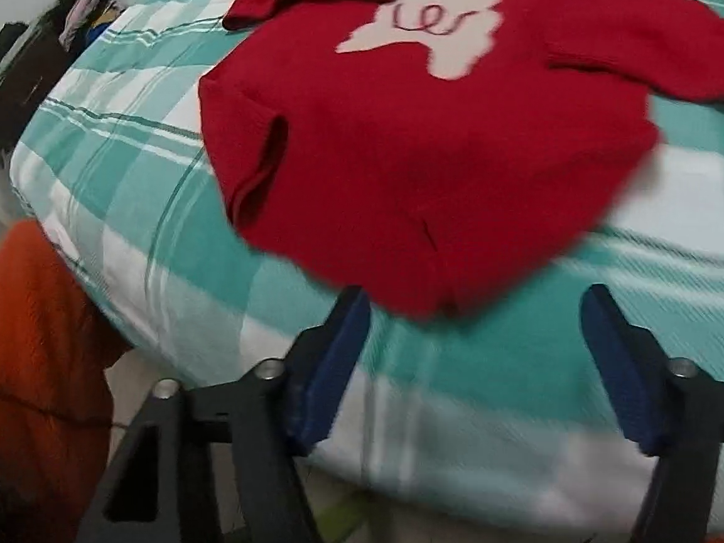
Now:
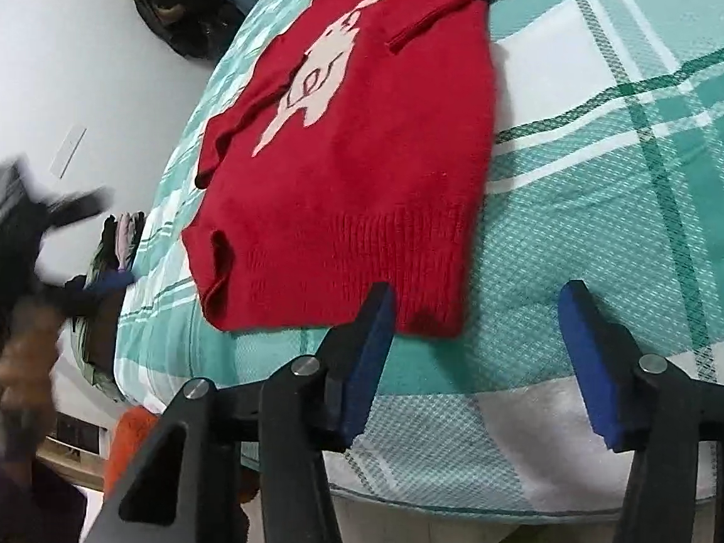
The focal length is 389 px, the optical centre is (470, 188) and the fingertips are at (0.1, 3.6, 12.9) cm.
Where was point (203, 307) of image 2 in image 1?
[229, 197]
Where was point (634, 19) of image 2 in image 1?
out of view
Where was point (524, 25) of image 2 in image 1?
[679, 147]
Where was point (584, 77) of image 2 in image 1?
[717, 235]
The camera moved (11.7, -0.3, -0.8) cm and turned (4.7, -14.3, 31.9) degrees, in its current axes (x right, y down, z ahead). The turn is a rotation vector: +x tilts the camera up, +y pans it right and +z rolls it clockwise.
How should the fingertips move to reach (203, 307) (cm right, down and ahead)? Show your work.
In image 1: (229, 197)
Lens distortion: too large to triangulate
Depth by eye ≈ 21.1 cm
Right of the camera ≈ -18.3 cm
Down from the camera ≈ 8.2 cm
From the fingertips = (right, down, depth) - fingertips = (-18.3, 8.2, 21.1) - (0.1, 3.6, 12.9) = (-18.4, 4.6, 8.2) cm
Between the fingers? no
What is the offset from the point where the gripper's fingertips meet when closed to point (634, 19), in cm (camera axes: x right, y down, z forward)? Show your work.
In image 1: out of view, so can't triangulate
Depth by eye ≈ 14.3 cm
Right of the camera ≈ 7.0 cm
Down from the camera ≈ -7.2 cm
From the fingertips = (right, down, depth) - fingertips = (7.0, -7.2, 14.3) - (0.1, 3.6, 12.9) = (6.9, -10.8, 1.4) cm
Between the fingers? no
